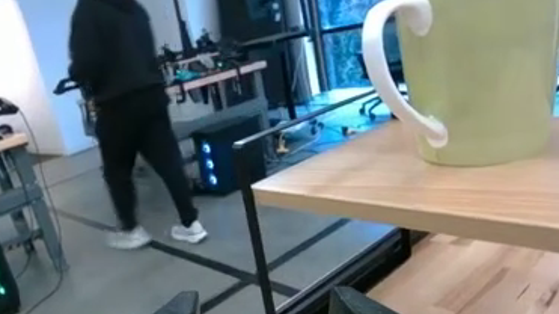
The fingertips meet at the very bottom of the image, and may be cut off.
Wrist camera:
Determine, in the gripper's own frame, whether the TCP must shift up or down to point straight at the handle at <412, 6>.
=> up
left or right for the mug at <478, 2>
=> right
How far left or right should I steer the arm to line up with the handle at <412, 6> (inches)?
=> right: 4
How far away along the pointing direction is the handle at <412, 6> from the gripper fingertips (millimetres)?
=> 203
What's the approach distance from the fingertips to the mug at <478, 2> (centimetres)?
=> 19
